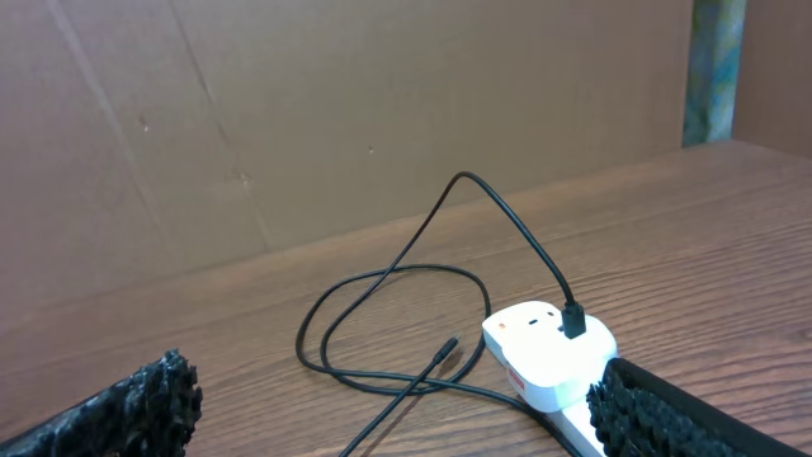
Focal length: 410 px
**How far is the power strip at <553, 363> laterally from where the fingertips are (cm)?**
9.3 centimeters right.

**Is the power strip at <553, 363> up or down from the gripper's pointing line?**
Down.

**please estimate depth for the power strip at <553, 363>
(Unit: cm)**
25.4 centimeters.

